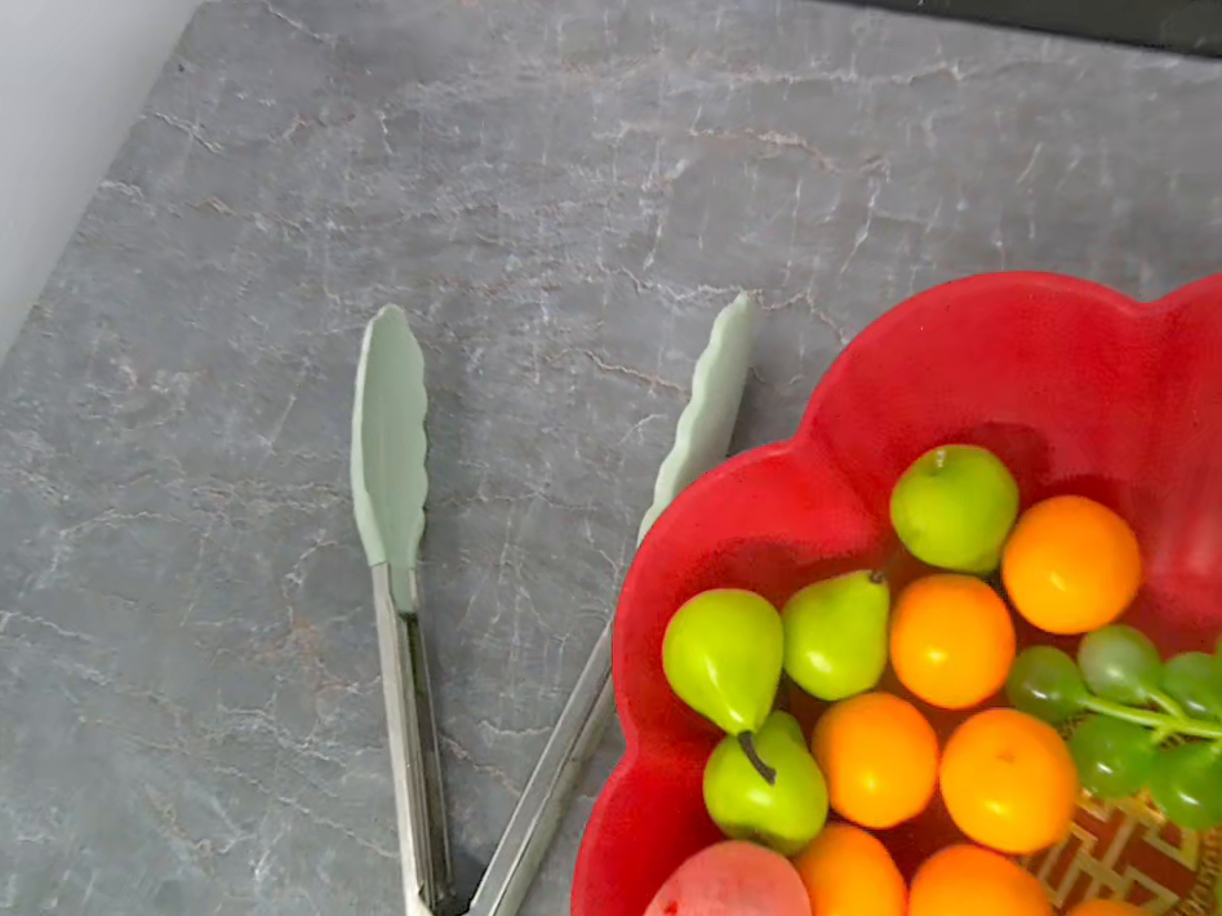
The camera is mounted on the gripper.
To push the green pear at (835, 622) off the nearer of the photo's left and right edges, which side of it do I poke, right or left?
Left.

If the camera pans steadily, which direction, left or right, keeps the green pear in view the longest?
Right.

